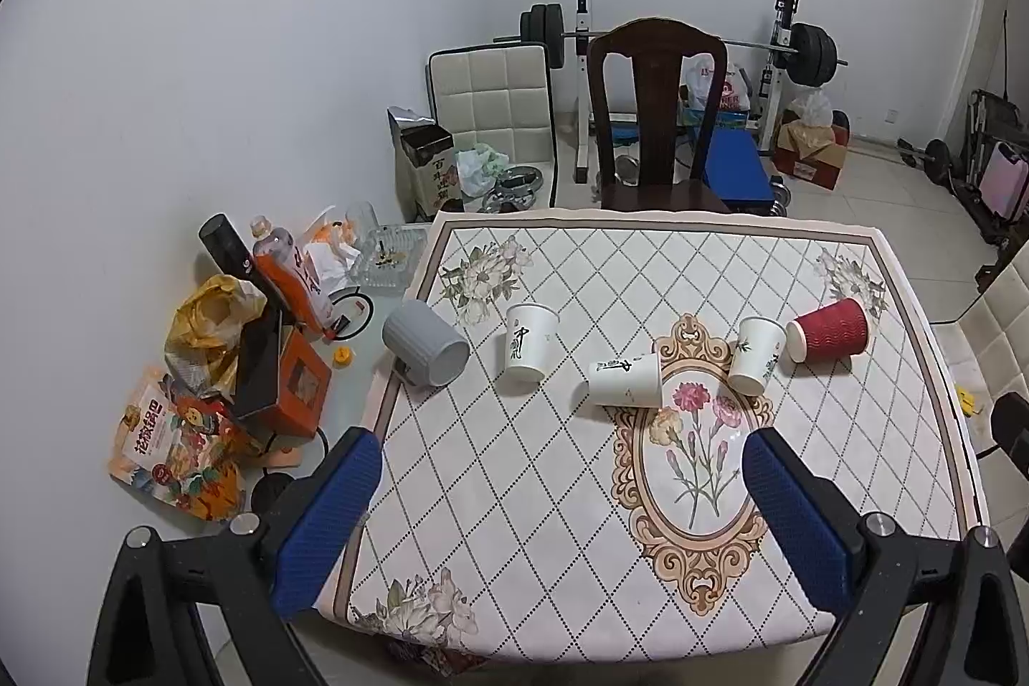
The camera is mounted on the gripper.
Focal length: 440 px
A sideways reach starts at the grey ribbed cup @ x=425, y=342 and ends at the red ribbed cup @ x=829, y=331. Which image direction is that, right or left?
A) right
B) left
A
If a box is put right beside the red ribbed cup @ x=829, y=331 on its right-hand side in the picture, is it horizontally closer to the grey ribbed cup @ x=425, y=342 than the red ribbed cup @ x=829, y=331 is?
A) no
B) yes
A
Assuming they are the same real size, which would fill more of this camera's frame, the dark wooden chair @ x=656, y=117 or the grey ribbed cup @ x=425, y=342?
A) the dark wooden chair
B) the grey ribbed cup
B
